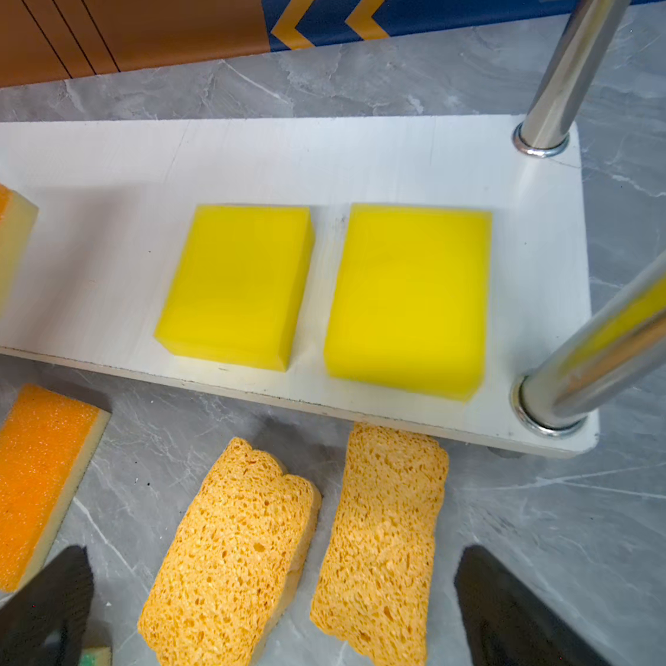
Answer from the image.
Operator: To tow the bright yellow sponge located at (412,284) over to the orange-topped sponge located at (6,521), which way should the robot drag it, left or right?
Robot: left
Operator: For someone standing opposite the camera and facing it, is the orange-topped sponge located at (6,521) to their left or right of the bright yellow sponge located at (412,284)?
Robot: right
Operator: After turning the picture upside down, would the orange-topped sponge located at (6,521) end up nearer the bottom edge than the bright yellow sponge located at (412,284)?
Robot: no
